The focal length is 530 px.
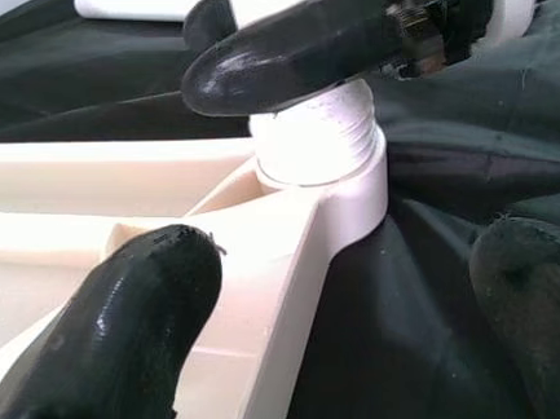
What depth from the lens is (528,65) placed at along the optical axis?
28.7cm

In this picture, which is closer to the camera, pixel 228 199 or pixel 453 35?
pixel 453 35

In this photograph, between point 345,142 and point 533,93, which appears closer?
point 345,142

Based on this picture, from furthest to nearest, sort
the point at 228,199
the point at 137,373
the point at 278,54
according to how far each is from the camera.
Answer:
the point at 228,199 > the point at 278,54 > the point at 137,373

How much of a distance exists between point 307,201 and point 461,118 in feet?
0.386

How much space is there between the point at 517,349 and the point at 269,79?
102 mm

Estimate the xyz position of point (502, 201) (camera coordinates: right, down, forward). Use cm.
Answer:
(9.9, -0.4, 22.8)

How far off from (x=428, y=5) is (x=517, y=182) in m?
0.111

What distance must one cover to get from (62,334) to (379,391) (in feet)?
0.448

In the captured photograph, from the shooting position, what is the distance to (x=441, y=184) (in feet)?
0.783

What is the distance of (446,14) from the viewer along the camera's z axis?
6.14 inches

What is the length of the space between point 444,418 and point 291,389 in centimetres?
5.1

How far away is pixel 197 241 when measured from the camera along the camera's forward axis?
0.298ft

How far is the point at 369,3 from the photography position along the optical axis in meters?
0.148

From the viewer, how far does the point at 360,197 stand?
7.94 inches

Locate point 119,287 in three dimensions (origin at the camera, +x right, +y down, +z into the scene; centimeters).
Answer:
(-2.2, 1.1, 7.2)

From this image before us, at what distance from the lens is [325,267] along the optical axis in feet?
0.688

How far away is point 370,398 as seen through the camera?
176 millimetres

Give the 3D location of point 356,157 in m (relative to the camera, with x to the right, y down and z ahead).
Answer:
(0.028, -0.019, 0.190)

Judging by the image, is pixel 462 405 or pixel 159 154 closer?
pixel 462 405

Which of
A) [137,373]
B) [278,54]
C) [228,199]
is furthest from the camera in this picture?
[228,199]

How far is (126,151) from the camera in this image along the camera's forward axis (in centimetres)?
24.2

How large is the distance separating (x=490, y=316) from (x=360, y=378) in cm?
9.6
